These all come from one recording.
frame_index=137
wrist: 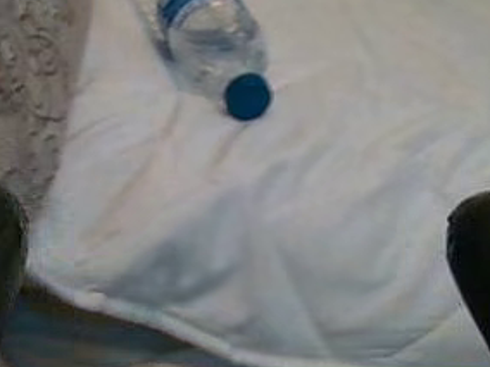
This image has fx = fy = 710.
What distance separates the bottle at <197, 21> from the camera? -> 46.1 cm
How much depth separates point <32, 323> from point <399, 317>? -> 5.5 cm
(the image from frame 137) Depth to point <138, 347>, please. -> 35.8 cm
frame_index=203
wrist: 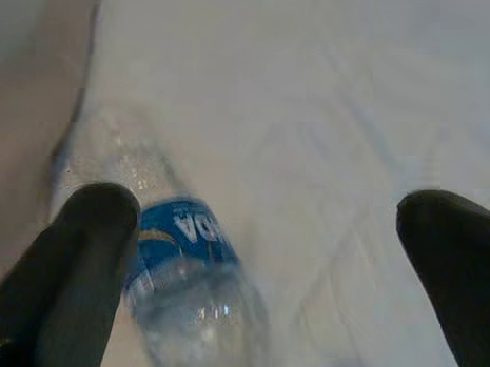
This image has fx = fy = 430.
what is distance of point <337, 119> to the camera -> 33.0 cm
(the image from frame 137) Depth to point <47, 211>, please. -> 34.5 cm
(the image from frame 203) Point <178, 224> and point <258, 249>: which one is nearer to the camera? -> point <178, 224>
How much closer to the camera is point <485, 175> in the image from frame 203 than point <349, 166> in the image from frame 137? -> 16.2 cm
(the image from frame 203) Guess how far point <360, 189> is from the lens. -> 28.1 cm
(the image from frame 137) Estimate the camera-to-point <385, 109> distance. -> 50.6 cm
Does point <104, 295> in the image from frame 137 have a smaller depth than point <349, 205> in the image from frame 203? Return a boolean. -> false
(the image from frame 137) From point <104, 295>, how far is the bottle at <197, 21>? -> 20.3 cm
